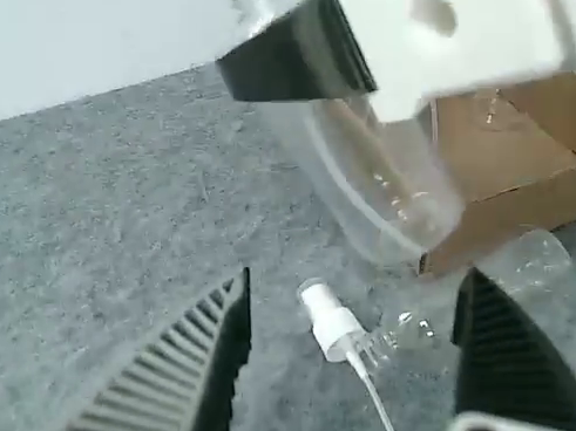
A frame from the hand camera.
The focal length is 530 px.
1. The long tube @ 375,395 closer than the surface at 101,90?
yep
